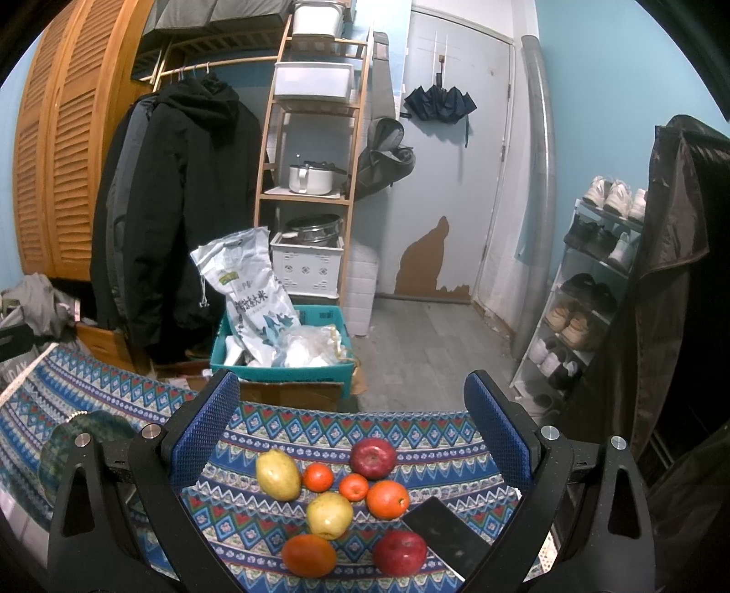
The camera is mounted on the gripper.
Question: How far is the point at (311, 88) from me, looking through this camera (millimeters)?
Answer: 626 millimeters

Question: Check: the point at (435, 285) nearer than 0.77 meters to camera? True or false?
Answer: false

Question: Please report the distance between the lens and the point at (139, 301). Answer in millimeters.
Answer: 585 millimeters

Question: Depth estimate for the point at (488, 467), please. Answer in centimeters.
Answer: 38.8 centimeters

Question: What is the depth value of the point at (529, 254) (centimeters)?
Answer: 140.0 centimeters

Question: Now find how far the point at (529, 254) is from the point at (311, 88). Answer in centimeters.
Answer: 142.6 centimeters

